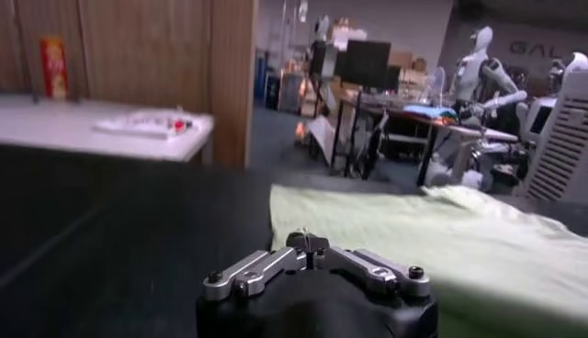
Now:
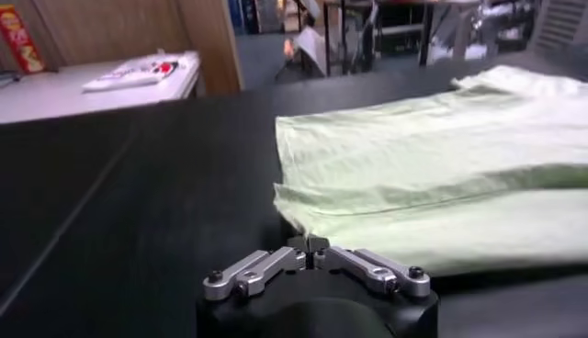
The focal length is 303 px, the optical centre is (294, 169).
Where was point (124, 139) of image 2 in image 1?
[112, 189]
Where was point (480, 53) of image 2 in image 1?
[476, 179]
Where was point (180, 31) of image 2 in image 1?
[204, 93]
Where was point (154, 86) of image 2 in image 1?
[162, 141]
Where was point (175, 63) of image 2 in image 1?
[189, 123]
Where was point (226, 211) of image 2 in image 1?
[188, 306]
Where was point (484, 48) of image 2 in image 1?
[480, 175]
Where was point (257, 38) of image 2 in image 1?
[274, 114]
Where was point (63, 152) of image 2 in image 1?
[44, 188]
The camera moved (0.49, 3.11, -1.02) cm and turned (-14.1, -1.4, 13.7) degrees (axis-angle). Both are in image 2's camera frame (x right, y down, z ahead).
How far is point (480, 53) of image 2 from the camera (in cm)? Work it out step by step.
In image 1: (476, 179)
Lens distortion: small
Corrected for the turn = (476, 179) rotated by (14.1, 1.4, -13.7) degrees = (482, 56)
Disparity in y = 56 − 53 = 3 px, too small to triangulate
Depth by eye ≈ 256.3 cm
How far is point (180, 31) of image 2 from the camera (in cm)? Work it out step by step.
In image 1: (204, 93)
Lens distortion: small
Corrected for the turn = (204, 93) rotated by (14.1, 1.4, -13.7) degrees = (178, 34)
Disparity in y = 34 − 31 = 3 px, too small to triangulate
Depth by eye ≈ 129.4 cm
